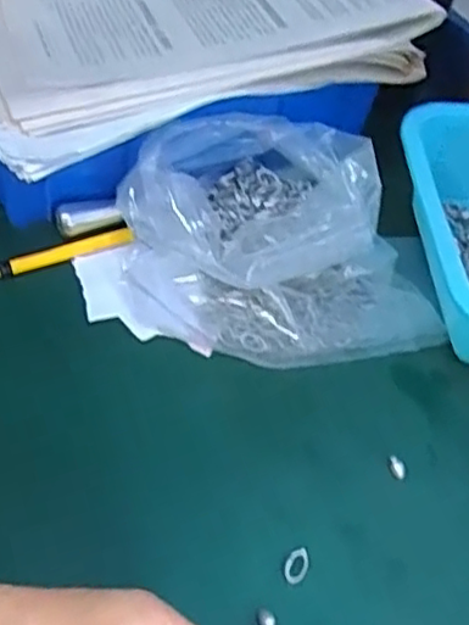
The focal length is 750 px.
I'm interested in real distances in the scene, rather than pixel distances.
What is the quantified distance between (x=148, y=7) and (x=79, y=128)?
0.117 m

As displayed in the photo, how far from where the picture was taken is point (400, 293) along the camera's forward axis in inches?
18.67

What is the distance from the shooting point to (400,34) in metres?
0.451

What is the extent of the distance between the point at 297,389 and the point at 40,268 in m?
0.177

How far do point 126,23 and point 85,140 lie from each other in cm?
9.9

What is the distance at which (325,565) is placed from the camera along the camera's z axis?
14.93 inches

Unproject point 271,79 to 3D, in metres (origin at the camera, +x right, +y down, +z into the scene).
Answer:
(0.022, -0.141, 0.442)

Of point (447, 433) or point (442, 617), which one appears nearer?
point (442, 617)

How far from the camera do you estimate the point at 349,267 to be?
0.457 metres

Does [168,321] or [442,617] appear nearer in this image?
[442,617]

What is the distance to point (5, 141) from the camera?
396 millimetres

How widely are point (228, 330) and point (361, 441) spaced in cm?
9.8

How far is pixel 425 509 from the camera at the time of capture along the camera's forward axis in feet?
1.332

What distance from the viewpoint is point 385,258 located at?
1.552 ft

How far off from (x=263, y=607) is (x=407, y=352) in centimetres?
17.7

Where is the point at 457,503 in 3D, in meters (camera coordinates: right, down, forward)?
(0.118, 0.100, 0.412)

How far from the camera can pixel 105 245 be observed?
19.01 inches

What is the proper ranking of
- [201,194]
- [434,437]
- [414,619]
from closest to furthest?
[414,619] → [434,437] → [201,194]

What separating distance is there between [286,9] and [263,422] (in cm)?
25.1

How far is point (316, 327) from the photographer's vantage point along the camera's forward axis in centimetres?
45.5

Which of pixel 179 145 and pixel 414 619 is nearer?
pixel 414 619

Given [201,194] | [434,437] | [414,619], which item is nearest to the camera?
[414,619]

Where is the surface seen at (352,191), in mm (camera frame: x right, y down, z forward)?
(66, -68, 417)
